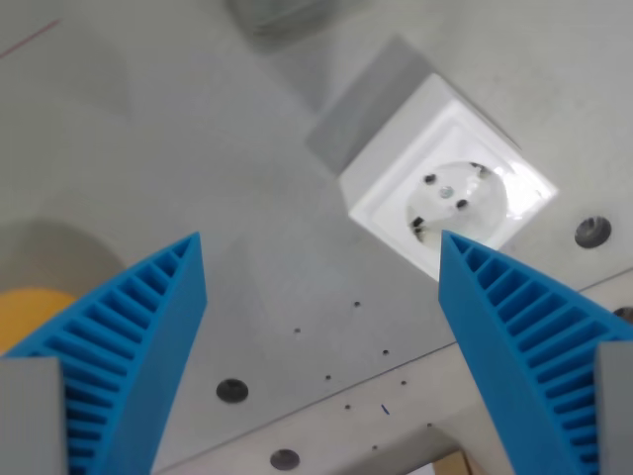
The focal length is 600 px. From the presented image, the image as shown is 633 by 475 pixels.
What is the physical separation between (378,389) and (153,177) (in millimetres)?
173

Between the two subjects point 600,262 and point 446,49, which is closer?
point 446,49

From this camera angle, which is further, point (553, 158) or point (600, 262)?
point (600, 262)

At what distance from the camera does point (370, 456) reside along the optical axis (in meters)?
0.369

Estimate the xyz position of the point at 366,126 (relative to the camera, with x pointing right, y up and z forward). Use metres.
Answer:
(0.022, 0.054, 0.276)

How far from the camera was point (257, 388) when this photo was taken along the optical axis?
1.125 ft

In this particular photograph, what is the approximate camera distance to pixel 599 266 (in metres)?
0.315

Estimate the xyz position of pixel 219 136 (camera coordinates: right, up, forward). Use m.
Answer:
(-0.046, 0.050, 0.276)

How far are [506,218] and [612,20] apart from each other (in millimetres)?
100

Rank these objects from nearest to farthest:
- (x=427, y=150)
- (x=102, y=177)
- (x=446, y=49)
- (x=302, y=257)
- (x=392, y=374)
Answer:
(x=427, y=150), (x=446, y=49), (x=102, y=177), (x=302, y=257), (x=392, y=374)

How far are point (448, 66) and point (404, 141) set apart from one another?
0.050 meters

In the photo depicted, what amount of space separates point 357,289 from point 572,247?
4.40 inches

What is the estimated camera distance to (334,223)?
0.298 m

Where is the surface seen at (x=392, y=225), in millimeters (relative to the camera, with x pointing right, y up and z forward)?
(29, 8, 243)

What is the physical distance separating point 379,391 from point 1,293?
0.688 ft

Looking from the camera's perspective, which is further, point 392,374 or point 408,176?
point 392,374

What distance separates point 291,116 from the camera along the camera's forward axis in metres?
0.273

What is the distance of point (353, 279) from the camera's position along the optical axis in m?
0.313

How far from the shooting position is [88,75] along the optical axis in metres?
0.262

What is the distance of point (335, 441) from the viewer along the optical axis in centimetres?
36.3

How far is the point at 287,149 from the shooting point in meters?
0.280

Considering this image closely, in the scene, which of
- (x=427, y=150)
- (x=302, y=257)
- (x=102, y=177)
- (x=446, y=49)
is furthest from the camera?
(x=302, y=257)

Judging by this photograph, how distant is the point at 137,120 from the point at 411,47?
126 mm
